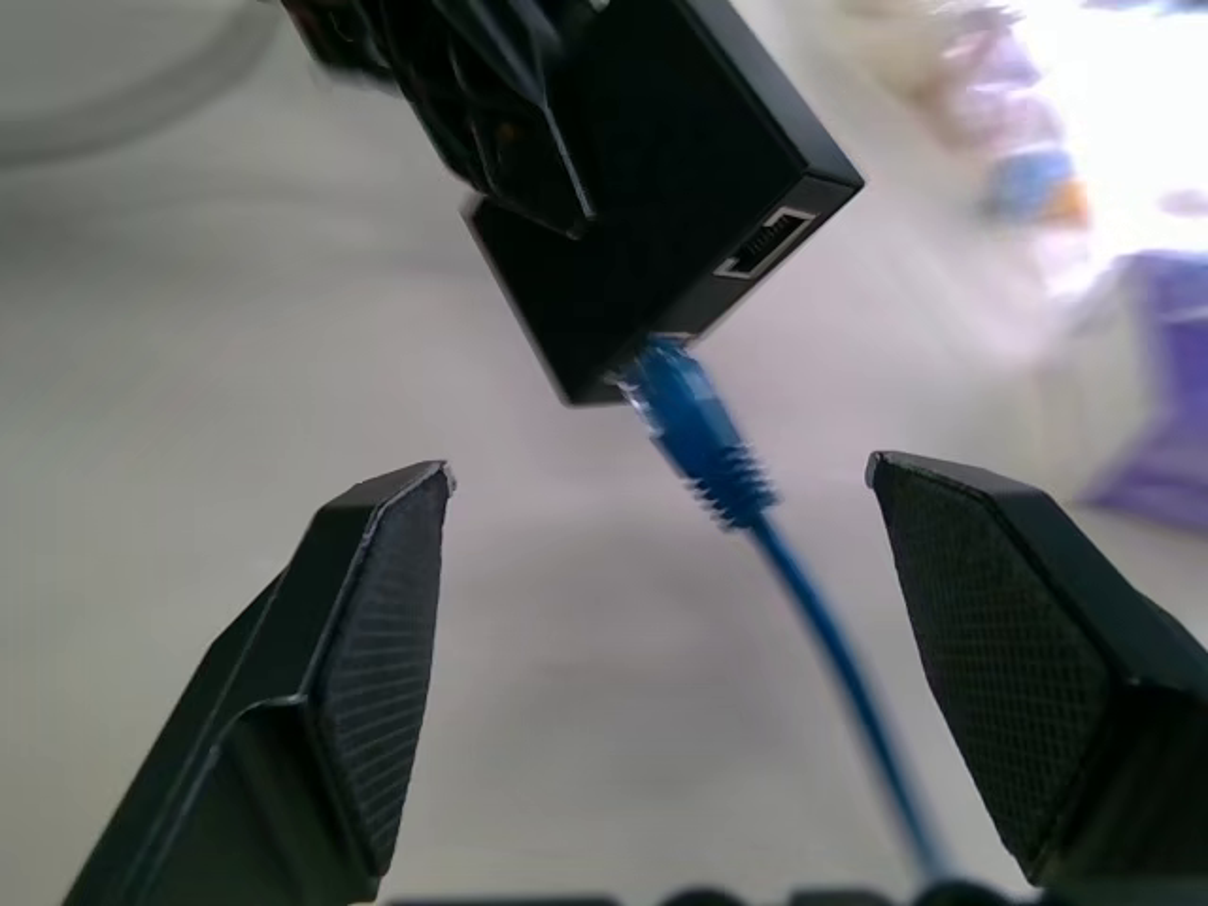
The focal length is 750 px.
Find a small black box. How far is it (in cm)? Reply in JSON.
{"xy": [706, 161], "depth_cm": 11.8}
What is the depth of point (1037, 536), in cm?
7.0
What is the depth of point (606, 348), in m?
0.137
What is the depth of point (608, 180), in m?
0.125
